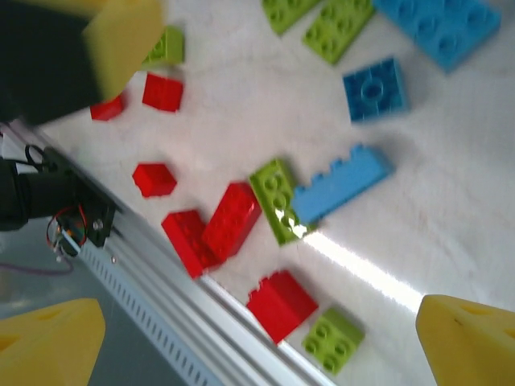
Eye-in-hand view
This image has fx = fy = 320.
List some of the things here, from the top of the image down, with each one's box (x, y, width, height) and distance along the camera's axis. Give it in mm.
blue toy brick: [373, 0, 128, 72]; 169 mm
green toy brick: [303, 0, 72, 64]; 211 mm
blue toy brick: [343, 58, 66, 63]; 191 mm
red toy brick: [142, 73, 41, 39]; 301 mm
blue toy brick: [291, 144, 102, 80]; 186 mm
green toy brick: [249, 158, 66, 87]; 253 mm
red toy brick: [133, 163, 44, 35]; 311 mm
red toy brick: [202, 182, 60, 79]; 261 mm
red toy brick: [162, 210, 58, 68]; 287 mm
red toy brick: [247, 270, 71, 74]; 228 mm
green toy brick: [303, 308, 62, 67]; 219 mm

